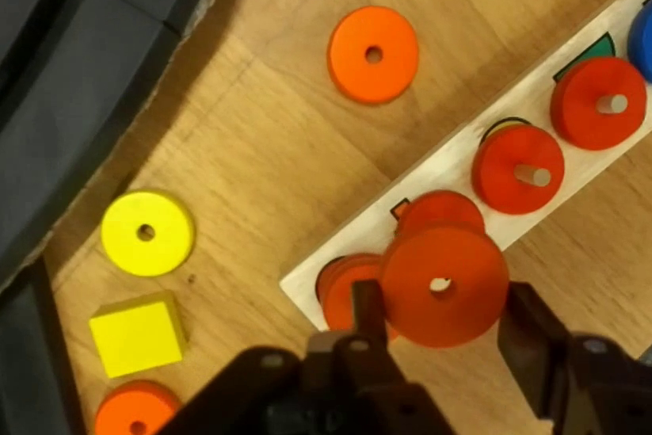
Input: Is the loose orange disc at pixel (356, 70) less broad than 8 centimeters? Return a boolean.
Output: true
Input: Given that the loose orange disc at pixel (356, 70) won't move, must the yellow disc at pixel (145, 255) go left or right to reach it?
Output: right
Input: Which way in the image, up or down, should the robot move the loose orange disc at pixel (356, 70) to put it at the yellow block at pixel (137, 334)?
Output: down
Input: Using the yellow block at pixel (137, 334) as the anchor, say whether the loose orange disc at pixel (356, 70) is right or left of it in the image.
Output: right
